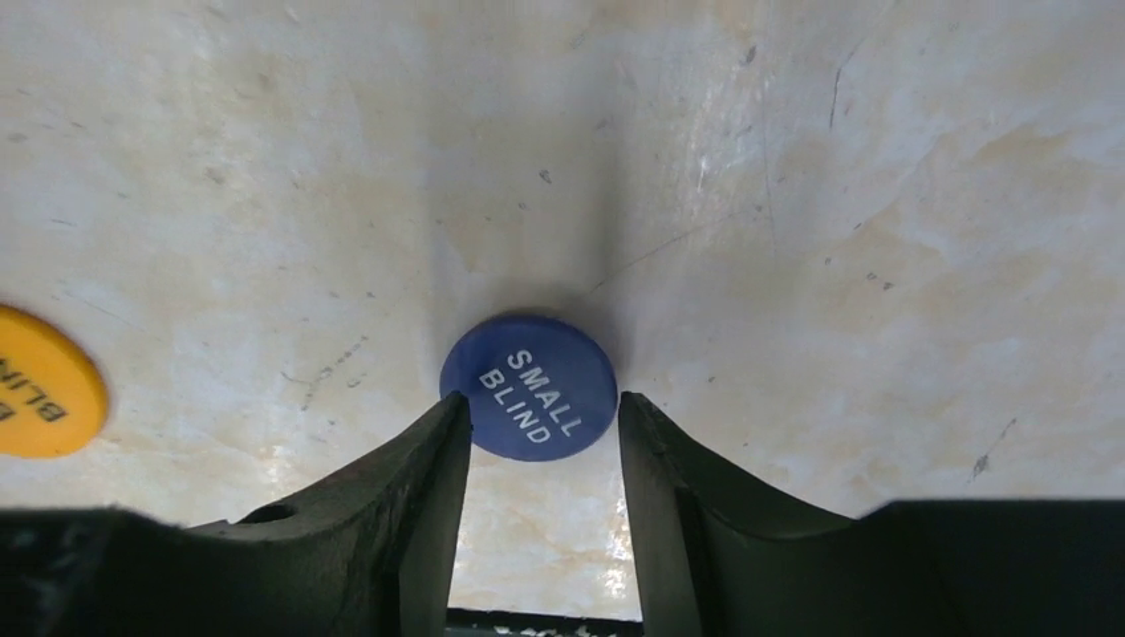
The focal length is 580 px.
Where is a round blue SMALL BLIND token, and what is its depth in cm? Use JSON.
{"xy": [528, 370], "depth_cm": 14.3}
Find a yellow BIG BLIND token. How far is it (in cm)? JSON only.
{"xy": [52, 385], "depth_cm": 15.3}
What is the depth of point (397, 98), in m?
0.12
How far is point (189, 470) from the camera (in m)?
0.17
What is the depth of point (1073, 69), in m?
0.12
